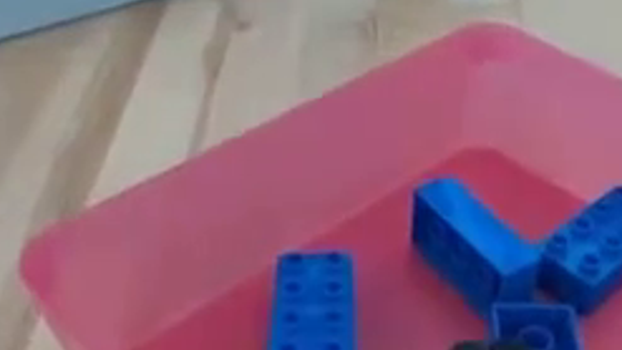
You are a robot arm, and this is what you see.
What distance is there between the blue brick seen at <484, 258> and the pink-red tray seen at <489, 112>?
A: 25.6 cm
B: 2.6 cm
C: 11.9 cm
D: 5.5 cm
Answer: C: 11.9 cm
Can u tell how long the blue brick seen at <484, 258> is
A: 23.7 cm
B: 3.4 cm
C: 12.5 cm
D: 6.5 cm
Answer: D: 6.5 cm
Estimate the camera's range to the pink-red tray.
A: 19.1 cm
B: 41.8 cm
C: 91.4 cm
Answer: B: 41.8 cm
